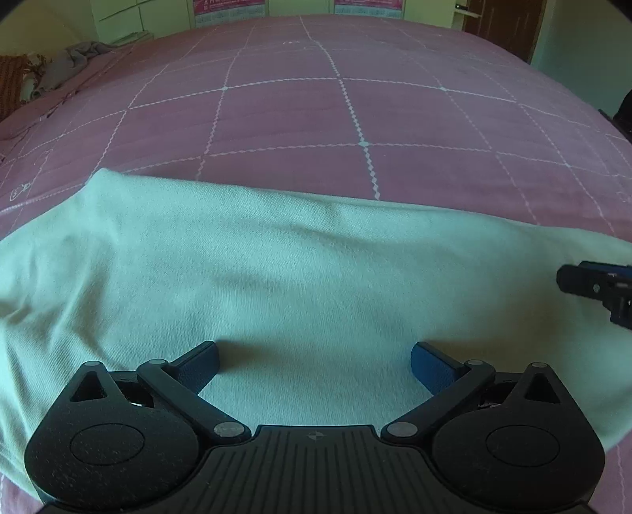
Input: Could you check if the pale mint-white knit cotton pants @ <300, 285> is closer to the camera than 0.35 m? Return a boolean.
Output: True
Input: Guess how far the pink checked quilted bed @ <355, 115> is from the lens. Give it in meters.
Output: It's roughly 0.288 m from the lens.
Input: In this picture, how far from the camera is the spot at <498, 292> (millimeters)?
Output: Close to 160 mm.
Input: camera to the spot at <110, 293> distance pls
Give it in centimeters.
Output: The spot at <110, 293> sits about 16.2 cm away.
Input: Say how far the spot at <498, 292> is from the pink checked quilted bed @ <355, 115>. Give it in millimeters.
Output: Straight line: 235 mm.
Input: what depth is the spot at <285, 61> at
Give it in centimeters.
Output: That's 37.2 cm.
